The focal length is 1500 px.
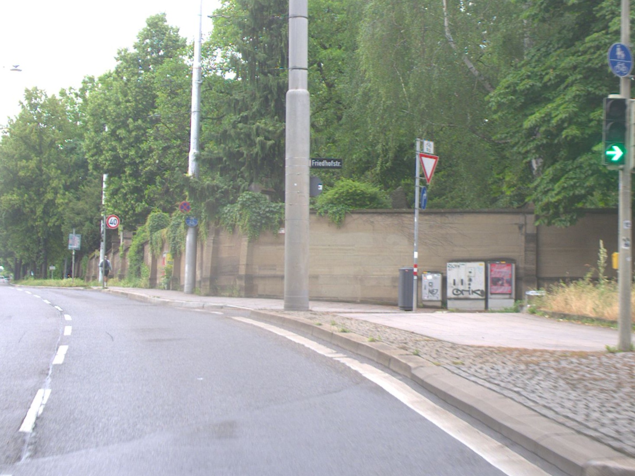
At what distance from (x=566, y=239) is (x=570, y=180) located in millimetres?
5260

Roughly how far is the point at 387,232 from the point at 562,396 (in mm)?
34077

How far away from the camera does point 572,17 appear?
157 ft

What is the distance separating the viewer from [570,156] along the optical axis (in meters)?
41.9

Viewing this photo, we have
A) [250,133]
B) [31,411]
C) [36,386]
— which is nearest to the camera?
[31,411]

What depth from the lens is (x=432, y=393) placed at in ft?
42.8

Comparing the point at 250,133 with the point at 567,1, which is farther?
the point at 250,133

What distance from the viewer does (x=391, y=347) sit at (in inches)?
636

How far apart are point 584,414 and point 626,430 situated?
84cm

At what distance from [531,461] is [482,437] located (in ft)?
3.53

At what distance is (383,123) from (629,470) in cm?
4135

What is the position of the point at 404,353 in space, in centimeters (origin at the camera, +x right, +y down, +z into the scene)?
(89, 118, 1539)

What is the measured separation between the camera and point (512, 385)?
40.6 feet

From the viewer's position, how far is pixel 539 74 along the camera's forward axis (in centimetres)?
4050

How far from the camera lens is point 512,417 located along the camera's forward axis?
10.7m

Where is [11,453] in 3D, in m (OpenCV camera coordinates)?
(-1.99, 1.40, 9.73)

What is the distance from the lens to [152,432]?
426 inches

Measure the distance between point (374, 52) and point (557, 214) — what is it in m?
9.34

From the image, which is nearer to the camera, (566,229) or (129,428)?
(129,428)

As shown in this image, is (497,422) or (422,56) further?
(422,56)

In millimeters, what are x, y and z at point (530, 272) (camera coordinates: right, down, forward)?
(6313, 1003, 44420)

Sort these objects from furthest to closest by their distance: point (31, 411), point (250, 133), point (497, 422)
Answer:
point (250, 133) → point (31, 411) → point (497, 422)

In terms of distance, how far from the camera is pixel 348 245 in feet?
150
